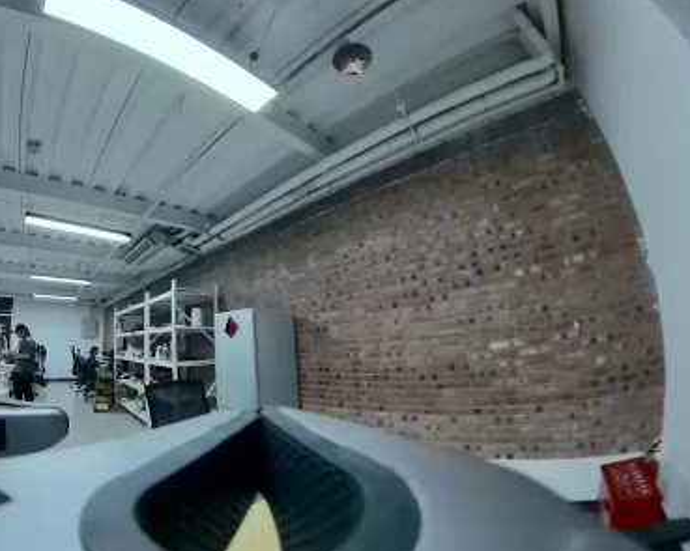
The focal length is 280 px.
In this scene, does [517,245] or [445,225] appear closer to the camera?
[517,245]

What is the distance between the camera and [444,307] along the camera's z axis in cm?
196.0

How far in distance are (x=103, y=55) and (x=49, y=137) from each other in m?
0.986

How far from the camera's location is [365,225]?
92.05 inches

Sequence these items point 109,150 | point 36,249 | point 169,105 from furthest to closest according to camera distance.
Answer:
point 36,249 → point 109,150 → point 169,105

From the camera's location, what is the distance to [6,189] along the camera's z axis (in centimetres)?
127.1

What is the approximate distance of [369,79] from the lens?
176.3cm

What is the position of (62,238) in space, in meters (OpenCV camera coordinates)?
(-3.985, -0.532, 2.722)

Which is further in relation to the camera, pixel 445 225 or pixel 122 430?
pixel 122 430

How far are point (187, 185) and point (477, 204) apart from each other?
2589 mm

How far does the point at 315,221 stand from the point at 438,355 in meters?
1.537

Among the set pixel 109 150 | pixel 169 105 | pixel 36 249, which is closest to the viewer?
pixel 169 105

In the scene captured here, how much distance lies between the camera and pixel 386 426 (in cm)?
203.7

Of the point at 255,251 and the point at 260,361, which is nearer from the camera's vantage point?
the point at 260,361

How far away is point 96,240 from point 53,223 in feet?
4.699

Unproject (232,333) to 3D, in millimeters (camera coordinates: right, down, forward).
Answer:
(-896, 487, 2150)

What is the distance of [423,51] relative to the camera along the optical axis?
1594mm

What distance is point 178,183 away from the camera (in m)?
2.411

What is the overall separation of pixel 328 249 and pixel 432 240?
0.891 metres

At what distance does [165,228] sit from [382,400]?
10.693ft

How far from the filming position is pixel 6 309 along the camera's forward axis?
108.53 inches

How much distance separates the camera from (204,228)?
304.8cm

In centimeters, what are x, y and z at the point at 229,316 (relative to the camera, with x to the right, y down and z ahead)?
(-94.5, 35.3, 218.6)
